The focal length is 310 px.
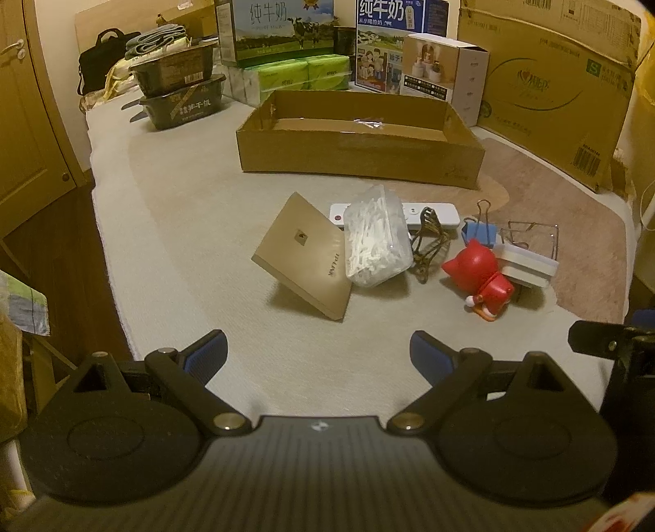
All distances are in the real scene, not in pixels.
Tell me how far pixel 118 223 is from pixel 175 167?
14.0 centimetres

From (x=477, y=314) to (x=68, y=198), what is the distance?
2.08 metres

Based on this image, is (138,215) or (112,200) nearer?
(138,215)

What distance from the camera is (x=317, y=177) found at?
40.9 centimetres

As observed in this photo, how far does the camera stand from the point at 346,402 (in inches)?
8.13

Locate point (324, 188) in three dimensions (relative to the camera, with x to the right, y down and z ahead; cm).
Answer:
(0.7, -9.2, 39.0)

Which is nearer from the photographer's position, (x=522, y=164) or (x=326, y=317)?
(x=326, y=317)

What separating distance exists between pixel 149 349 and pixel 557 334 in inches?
15.32

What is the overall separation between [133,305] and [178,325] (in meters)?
0.06

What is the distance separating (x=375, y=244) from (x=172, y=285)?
0.663ft

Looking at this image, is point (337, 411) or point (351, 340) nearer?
point (337, 411)

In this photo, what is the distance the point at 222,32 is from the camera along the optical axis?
556 mm

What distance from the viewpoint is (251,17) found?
19.91 inches

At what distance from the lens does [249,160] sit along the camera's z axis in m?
0.41

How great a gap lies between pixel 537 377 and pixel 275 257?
0.19 m

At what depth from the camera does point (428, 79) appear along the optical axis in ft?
1.63

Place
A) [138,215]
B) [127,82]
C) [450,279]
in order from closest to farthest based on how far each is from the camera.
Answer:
[450,279], [138,215], [127,82]

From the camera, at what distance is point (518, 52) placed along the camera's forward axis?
1.324 feet

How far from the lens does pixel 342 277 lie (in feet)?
0.88

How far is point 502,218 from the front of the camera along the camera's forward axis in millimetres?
352

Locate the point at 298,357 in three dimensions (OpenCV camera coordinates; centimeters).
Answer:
(-1.7, 7.8, 23.3)

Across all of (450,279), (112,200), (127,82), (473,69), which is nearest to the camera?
(450,279)

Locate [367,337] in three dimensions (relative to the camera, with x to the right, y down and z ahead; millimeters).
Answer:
(39, 64, 245)
